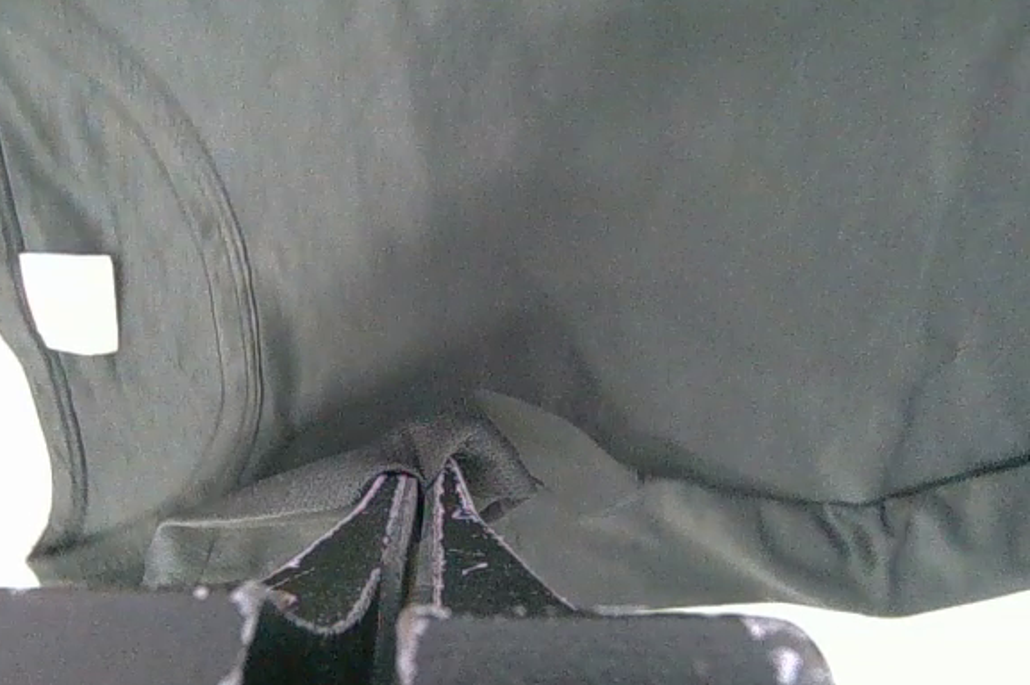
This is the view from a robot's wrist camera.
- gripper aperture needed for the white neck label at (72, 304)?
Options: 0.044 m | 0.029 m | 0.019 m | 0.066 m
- 0.029 m
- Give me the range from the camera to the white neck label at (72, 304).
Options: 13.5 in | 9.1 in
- 9.1 in
